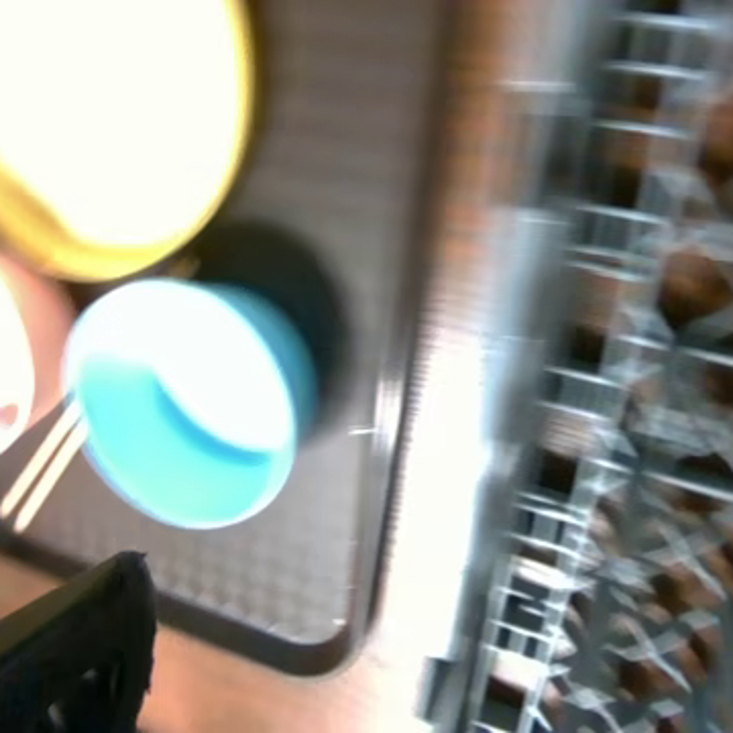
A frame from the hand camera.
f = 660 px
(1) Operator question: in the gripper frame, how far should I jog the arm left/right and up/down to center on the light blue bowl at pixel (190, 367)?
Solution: It's 0.13 metres left and 0.08 metres down.
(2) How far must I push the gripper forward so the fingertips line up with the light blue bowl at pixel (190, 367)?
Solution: Around 0.25 metres forward.
